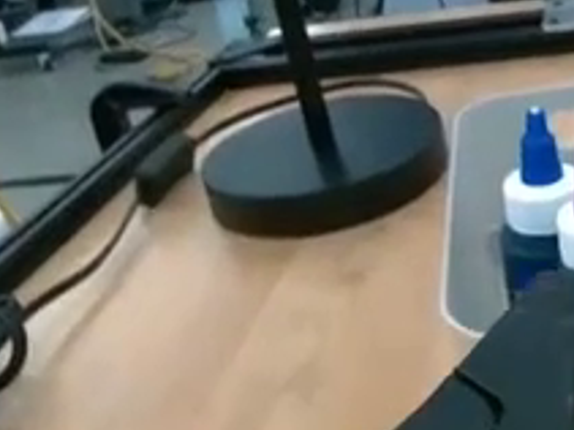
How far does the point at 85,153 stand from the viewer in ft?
10.074

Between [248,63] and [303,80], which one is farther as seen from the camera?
[248,63]

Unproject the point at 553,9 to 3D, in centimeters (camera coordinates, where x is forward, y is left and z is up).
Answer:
(71.3, -22.3, 17.4)

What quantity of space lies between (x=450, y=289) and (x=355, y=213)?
22.8 centimetres

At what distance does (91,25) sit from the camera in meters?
4.114

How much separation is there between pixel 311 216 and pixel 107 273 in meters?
0.118

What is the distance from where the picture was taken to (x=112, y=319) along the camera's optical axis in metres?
0.490

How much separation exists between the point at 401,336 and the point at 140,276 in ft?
0.575

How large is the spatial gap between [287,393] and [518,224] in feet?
0.488

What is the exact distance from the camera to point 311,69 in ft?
1.772

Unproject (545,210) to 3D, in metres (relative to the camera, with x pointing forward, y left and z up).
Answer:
(0.278, -0.083, 0.001)

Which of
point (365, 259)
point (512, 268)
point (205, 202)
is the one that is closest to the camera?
point (512, 268)

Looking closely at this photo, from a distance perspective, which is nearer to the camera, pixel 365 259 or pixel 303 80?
pixel 365 259

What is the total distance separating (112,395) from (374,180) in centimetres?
17.4

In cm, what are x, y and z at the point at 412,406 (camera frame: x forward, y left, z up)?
(36.2, -5.1, -7.7)

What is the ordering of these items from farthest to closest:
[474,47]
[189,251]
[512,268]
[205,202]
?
[474,47]
[205,202]
[189,251]
[512,268]

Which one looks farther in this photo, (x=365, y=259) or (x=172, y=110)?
(x=172, y=110)

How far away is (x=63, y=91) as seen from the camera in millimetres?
3755

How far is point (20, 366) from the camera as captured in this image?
43.4 centimetres

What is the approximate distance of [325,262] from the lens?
48.5 centimetres

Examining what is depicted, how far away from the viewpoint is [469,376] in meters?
0.074

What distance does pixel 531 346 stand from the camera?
7.8cm

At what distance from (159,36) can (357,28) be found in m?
3.291
